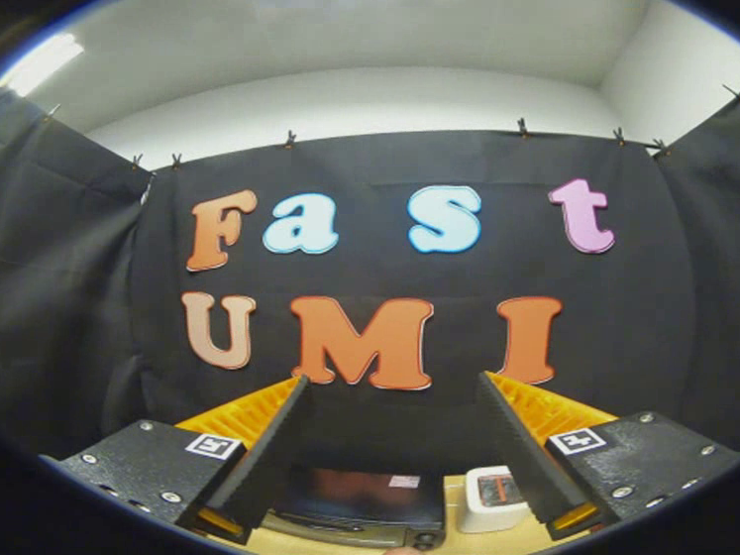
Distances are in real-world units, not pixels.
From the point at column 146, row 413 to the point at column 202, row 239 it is 831 mm.
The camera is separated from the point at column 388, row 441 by 778 mm.
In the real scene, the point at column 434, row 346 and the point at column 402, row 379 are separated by 130 mm, point to point.
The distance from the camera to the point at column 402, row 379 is 810 mm.
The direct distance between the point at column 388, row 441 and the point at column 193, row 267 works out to 900 mm.
